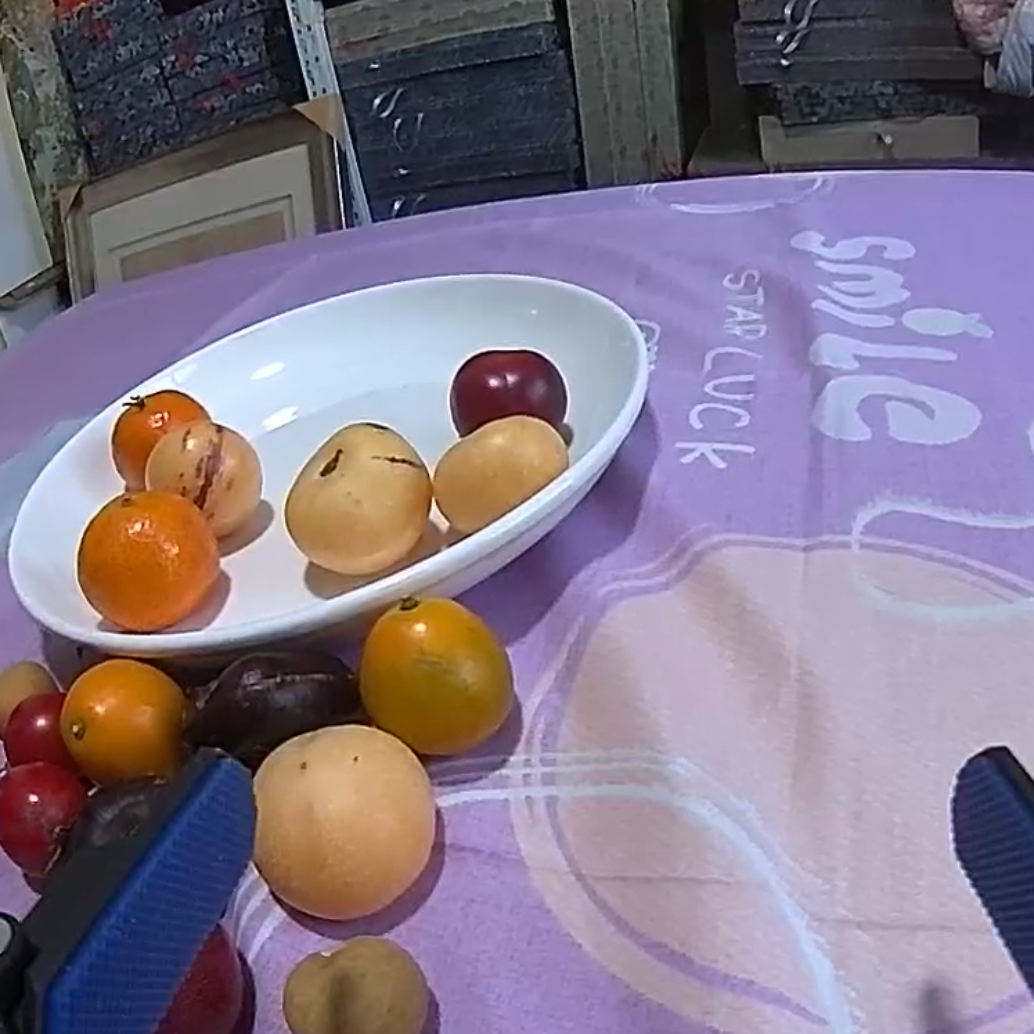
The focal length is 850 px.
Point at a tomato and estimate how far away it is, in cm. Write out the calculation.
Location: (433, 669)
Edge pixels: (368, 633), (505, 720)
Size in the image = √((505 - 368)² + (720 - 633)²) = 162 px
Physical size ≈ 3.9 cm
Distance from the camera = focal length · physical size / size in the image = 850 · 3.9 / 162 = 20.5 cm
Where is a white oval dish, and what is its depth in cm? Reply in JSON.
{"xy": [287, 381], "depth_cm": 39.2}
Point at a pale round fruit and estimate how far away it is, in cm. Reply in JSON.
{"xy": [341, 799], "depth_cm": 16.6}
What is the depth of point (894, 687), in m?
0.203
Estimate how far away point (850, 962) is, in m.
0.147
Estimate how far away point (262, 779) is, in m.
0.173
